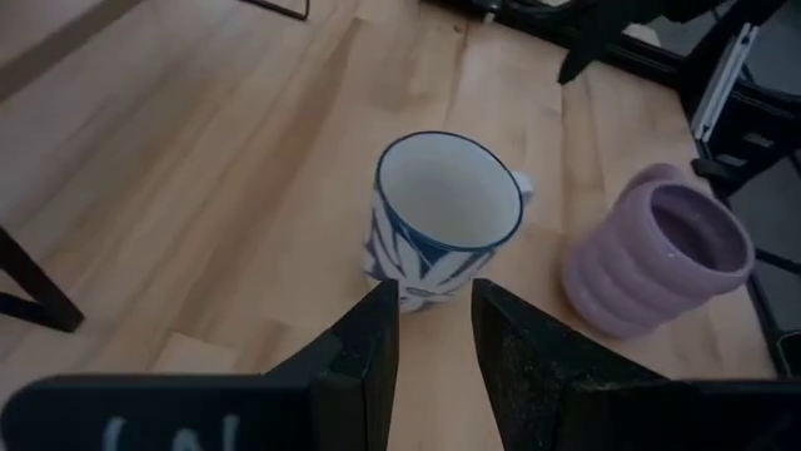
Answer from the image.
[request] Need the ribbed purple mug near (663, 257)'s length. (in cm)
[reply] 12.2 cm
